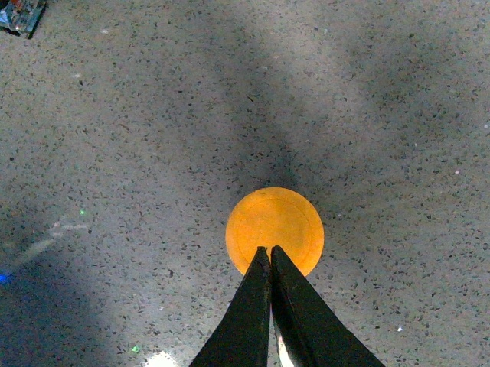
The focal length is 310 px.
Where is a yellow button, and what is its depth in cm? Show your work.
Position in the image: (272, 217)
Opposite edges: (226, 230), (323, 232)
Size in pixels = sqrt((323 - 226)^2 + (232 - 230)^2) = 97 px
Real size ≈ 3.7 cm
Distance = focal length * real size / size in pixels = 310 * 3.7 / 97 = 11.8 cm
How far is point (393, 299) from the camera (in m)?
0.180
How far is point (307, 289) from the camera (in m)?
0.077
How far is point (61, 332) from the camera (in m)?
0.191
